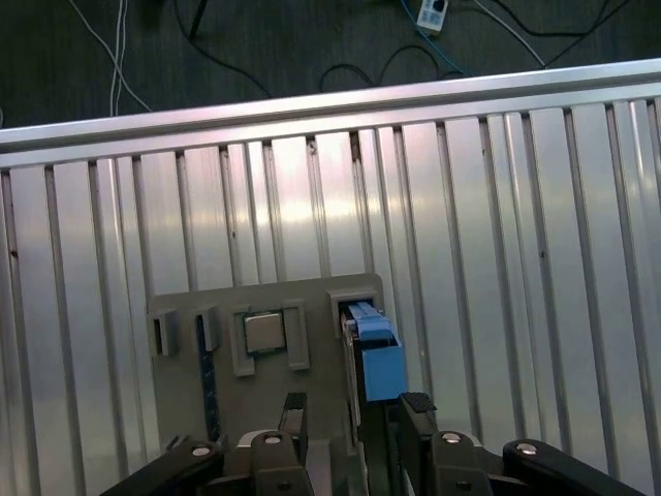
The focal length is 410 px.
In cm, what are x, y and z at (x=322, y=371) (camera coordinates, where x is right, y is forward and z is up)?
(-0.5, 35.8, -10.4)

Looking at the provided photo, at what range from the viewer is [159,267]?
369 millimetres

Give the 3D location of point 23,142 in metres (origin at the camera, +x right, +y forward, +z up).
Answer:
(-0.277, 0.368, 0.101)

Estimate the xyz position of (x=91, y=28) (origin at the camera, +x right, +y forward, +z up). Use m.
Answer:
(-0.711, 1.217, 0.674)

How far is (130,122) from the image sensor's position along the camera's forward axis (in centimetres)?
37.1

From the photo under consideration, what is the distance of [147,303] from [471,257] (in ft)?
0.972

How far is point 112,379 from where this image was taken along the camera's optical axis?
1.203 ft

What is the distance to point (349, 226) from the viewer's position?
14.66 inches

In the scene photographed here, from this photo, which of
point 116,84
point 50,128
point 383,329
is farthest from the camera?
point 116,84

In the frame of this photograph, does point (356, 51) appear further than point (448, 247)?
Yes

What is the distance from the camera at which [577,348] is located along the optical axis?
1.216 feet

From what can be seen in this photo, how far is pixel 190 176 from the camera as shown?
37.2cm

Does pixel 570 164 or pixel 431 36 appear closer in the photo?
pixel 570 164

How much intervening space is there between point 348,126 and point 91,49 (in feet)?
3.999

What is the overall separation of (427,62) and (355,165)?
101.0 centimetres

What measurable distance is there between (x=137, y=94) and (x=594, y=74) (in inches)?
47.43

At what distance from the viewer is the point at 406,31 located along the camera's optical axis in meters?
1.221

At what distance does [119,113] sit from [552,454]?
1379 millimetres

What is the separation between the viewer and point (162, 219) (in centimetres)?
37.1

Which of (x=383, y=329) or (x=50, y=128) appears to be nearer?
(x=383, y=329)

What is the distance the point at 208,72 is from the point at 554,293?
3.805 ft

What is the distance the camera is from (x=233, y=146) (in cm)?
37.2

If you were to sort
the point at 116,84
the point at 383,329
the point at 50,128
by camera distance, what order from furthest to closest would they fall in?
the point at 116,84 > the point at 50,128 > the point at 383,329
